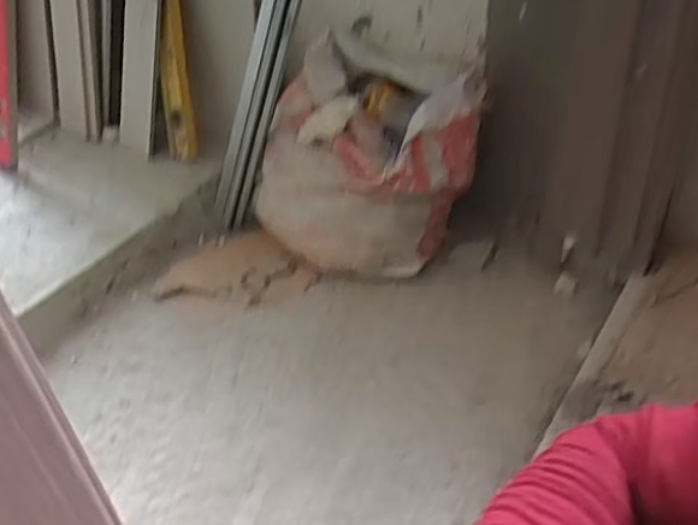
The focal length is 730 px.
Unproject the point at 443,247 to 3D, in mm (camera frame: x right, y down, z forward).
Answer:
(152, -24, 1177)

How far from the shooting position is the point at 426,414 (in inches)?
36.87

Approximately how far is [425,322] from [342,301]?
0.13m

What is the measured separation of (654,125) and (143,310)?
0.76 meters

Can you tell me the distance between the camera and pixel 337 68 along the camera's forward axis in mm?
1090

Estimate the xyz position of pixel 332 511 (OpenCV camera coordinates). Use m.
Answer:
(-0.019, 0.284, 0.838)

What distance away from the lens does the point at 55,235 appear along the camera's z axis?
1144mm

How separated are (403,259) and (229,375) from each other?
12.67 inches

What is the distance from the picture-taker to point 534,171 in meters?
1.20

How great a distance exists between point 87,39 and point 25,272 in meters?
0.40

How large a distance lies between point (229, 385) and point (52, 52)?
26.85 inches

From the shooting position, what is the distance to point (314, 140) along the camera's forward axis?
1088 mm

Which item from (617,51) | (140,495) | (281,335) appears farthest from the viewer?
(617,51)

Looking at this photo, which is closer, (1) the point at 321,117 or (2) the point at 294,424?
(2) the point at 294,424

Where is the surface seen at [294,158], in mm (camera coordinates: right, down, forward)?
(-82, -155, 1091)

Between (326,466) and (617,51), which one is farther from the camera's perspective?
(617,51)

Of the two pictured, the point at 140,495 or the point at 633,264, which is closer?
the point at 140,495

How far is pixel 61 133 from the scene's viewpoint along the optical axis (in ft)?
4.39

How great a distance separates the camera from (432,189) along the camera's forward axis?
109.3 centimetres

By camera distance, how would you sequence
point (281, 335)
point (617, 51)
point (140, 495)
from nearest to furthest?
point (140, 495), point (281, 335), point (617, 51)

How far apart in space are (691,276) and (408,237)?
40.6 cm

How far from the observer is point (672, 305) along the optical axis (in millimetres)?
993

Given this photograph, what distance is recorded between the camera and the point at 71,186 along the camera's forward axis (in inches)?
47.27
